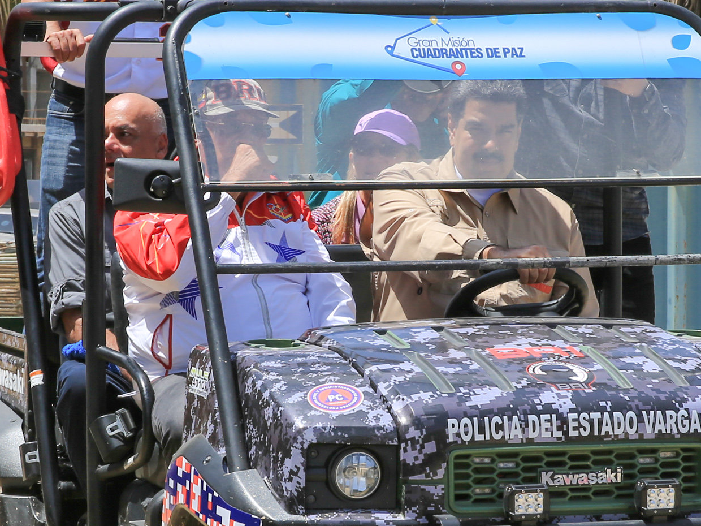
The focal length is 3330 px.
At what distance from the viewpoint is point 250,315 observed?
870 centimetres

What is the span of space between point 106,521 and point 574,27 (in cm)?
183

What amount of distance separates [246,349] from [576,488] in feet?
3.28

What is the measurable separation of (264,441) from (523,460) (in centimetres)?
57

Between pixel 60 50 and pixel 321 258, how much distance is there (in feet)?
4.10

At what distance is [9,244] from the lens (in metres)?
44.6

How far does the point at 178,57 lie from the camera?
320 inches

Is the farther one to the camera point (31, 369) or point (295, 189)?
point (31, 369)

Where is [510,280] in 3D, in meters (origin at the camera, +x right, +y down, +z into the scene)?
(0.43, 0.05, 8.83)

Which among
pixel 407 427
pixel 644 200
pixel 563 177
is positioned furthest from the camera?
pixel 644 200

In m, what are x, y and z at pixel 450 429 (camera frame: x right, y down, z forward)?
(0.21, 0.35, 7.03)

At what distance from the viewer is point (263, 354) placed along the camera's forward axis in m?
7.64

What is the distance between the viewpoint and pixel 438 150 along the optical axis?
8.50 metres

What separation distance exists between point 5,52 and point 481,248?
1721mm

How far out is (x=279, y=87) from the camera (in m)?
8.24

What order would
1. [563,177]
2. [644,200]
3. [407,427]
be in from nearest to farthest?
[407,427] → [563,177] → [644,200]

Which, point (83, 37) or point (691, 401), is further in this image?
point (83, 37)

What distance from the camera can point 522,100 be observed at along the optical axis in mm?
8634

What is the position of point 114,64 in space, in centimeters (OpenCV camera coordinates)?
(-74, -63, 1054)

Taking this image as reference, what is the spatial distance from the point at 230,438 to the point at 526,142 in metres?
1.60

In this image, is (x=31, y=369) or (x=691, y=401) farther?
(x=31, y=369)

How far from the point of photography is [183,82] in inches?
319

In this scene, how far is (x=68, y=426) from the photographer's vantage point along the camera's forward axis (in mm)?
9259
